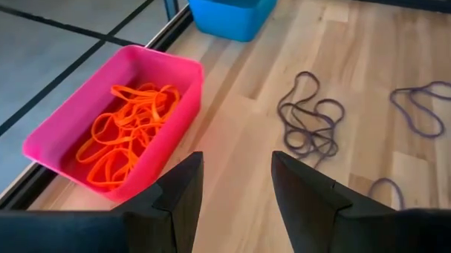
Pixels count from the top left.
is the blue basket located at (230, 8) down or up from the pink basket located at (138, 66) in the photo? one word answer Up.
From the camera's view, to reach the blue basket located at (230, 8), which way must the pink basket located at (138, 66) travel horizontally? Right.
